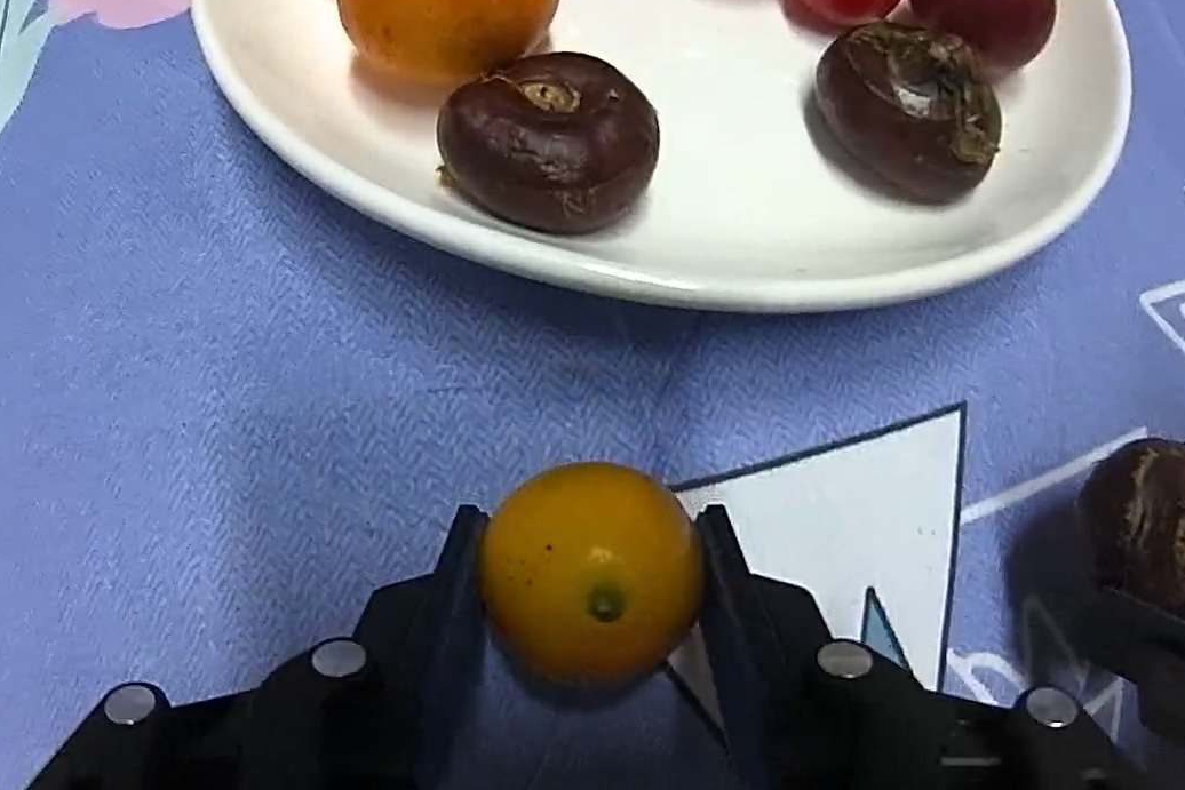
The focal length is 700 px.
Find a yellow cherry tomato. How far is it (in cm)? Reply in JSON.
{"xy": [590, 572], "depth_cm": 9.1}
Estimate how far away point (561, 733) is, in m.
0.116
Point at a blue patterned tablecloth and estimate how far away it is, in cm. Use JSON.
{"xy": [142, 346], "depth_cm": 13.6}
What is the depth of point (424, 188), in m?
0.125
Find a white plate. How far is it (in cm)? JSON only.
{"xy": [748, 278], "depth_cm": 10.6}
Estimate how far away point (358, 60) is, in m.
0.150
